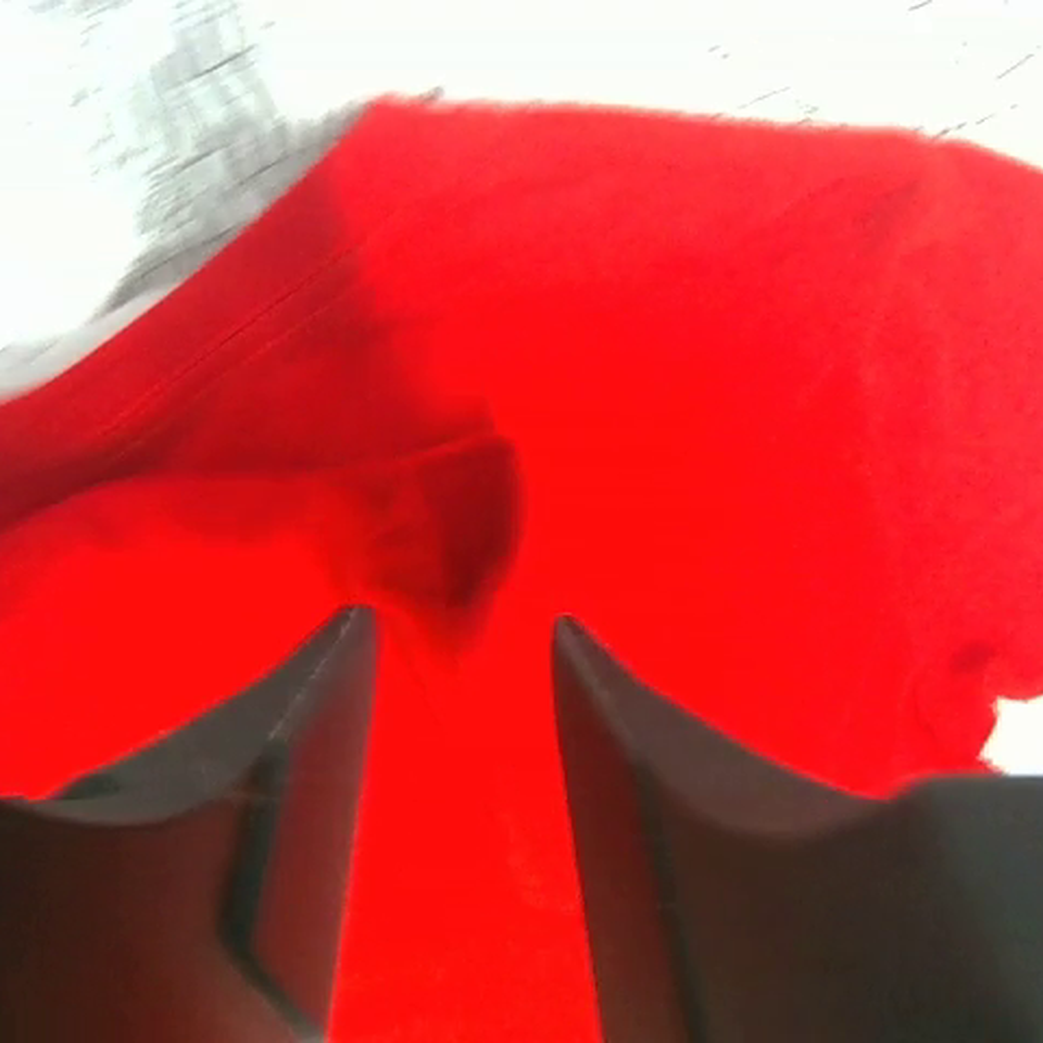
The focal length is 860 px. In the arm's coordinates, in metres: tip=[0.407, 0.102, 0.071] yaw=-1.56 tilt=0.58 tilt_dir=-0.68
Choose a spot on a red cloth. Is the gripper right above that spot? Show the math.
Red cloth: pixel (796, 407)
Going straight down, the gripper lands at: (373, 521)
Offset right in the image ≈ 0.116 m
Offset up in the image ≈ 0.014 m
Image right, in the arm's axes = (cos(yaw), sin(yaw)) = (cos(-1.56), sin(-1.56)) = (0.011, -1.000)
Image up, in the arm's axes = (-sin(yaw), cos(yaw)) = (1.000, 0.011)
Move = offset right * image right + offset up * image up = 0.116 * (0.011, -1.000) + 0.014 * (1.000, 0.011) = (0.015, -0.116) m
Goal = tip + move = (0.407, 0.102) + (0.015, -0.116) = (0.422, -0.014) m
Length of the move = sqrt(0.015^2 + (-0.116)^2) = 0.117 m
Lined up (within 0.02 m)? 0.117 >= 0.02, so no
